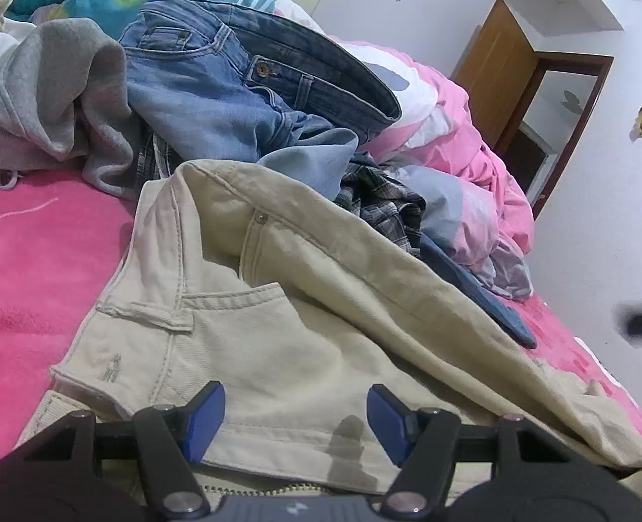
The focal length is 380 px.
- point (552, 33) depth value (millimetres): 2291
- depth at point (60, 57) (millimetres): 212
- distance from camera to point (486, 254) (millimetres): 645
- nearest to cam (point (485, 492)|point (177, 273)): point (485, 492)
